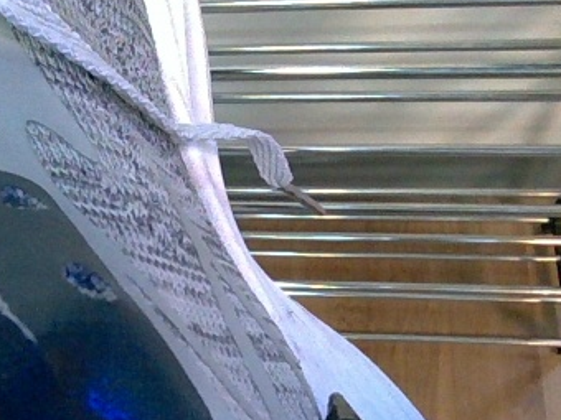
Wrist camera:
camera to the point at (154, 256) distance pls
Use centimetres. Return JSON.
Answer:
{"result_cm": 8.1}
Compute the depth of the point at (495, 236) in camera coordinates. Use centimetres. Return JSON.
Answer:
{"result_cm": 79.6}
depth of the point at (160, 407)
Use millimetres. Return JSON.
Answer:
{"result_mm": 65}
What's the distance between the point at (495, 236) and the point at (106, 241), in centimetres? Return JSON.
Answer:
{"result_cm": 77.2}
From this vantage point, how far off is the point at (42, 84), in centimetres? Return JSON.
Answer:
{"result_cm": 8.3}
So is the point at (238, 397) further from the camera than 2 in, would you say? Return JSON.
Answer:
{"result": true}
